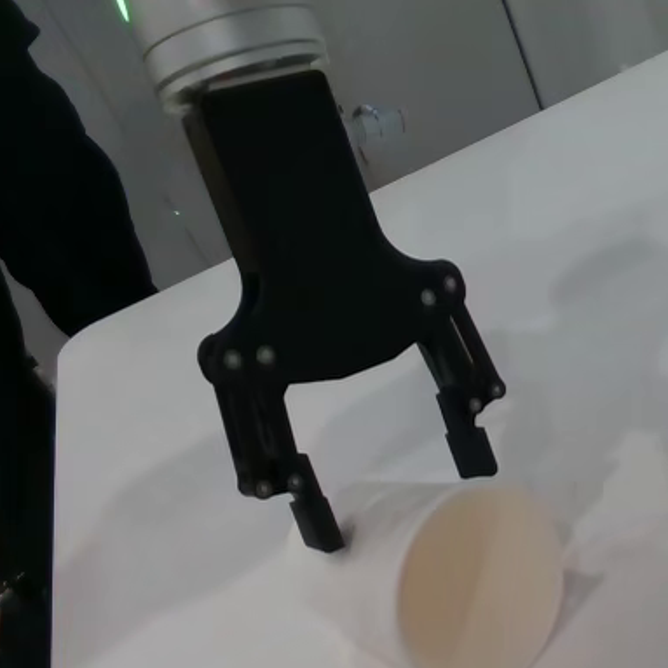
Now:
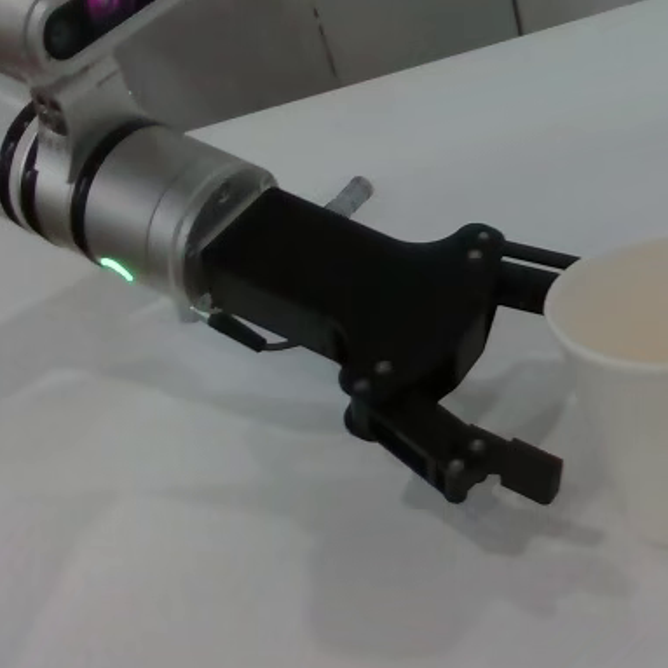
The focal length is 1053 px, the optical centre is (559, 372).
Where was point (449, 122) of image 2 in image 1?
[483, 205]
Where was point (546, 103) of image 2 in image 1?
[571, 172]
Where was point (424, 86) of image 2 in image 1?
[456, 174]
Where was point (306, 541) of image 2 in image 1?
hidden
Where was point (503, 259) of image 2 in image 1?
moved
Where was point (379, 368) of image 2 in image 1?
moved
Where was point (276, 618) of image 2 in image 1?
out of view
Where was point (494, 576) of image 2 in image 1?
[586, 625]
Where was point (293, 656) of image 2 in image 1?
out of view
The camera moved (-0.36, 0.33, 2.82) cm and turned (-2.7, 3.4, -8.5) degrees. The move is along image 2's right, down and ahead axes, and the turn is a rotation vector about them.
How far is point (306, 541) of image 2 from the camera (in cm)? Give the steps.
Same point in image 1: hidden, so can't triangulate
Estimated depth ≈ 37.8 cm
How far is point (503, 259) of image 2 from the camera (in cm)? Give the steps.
Same point in image 1: it moved, so can't triangulate
Estimated depth ≈ 34.8 cm
